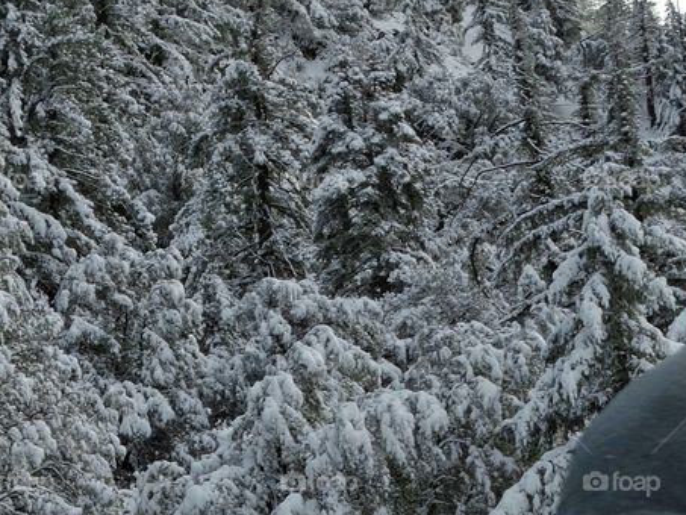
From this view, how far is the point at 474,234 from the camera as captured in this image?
2507 centimetres

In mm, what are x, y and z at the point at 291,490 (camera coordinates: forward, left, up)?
(15253, 717, -3214)

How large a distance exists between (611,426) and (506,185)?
25.0 m

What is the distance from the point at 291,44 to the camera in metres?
40.9

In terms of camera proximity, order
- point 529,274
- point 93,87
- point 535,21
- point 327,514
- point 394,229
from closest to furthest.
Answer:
point 327,514 < point 529,274 < point 394,229 < point 93,87 < point 535,21

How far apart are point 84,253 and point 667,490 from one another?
2335cm

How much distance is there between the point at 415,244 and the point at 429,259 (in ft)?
3.91

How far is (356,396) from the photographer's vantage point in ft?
55.0

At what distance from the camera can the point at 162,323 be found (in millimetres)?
20548

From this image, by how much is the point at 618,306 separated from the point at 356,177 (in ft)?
28.6

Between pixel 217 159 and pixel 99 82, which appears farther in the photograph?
pixel 99 82

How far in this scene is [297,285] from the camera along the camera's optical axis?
58.5 ft

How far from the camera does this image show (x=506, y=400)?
16202mm

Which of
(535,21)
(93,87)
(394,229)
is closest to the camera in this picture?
(394,229)

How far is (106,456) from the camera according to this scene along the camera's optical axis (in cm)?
1821

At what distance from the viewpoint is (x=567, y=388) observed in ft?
44.1

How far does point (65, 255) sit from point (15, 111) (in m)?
4.21

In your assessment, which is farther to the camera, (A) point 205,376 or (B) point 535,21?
(B) point 535,21

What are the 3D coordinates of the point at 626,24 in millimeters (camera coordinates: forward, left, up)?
(72691, -18224, 14995)

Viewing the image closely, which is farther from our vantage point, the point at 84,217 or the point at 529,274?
the point at 84,217

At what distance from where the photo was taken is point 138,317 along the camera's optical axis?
21.1 meters

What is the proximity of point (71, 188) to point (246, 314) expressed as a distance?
26.1 feet

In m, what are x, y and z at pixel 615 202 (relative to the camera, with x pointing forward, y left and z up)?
(14.05, -3.40, 0.69)
